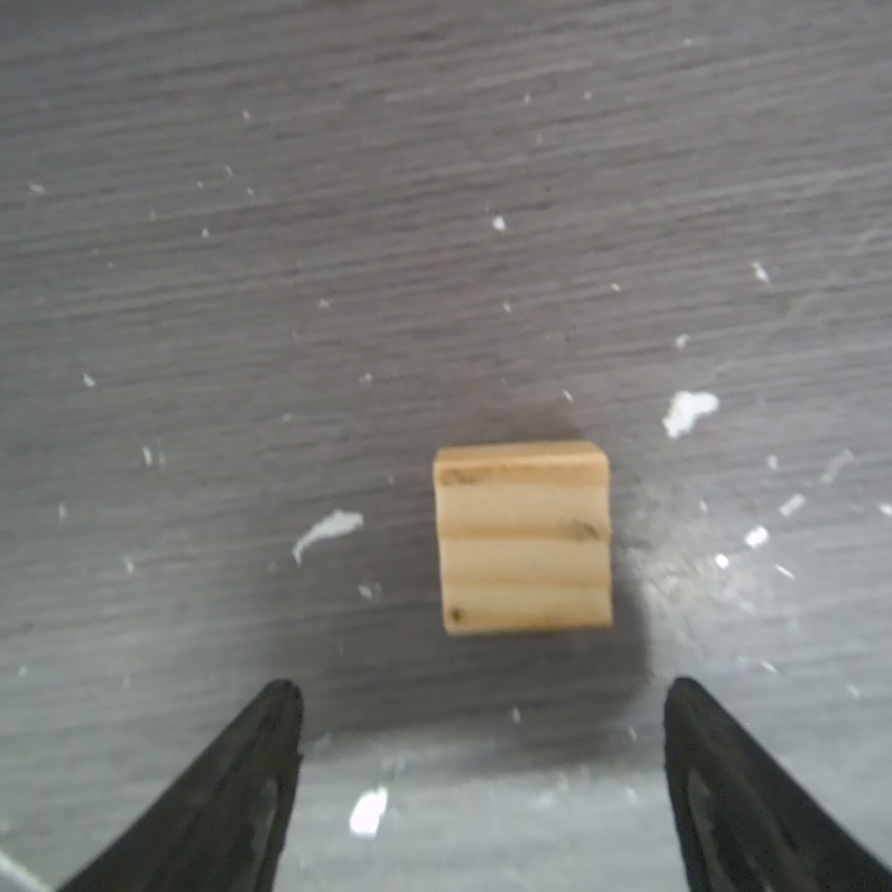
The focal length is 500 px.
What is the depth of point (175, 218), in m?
0.09
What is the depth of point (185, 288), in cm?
9.4
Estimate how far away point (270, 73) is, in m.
0.09
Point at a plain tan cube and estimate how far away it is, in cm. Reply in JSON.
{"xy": [520, 496], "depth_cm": 8.6}
